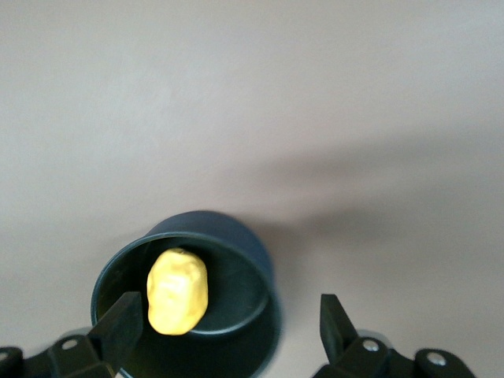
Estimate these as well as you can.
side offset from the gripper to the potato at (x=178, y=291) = 5.9 cm to the left
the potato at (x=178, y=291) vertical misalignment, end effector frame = 4.9 cm down
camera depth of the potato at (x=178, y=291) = 28.5 cm
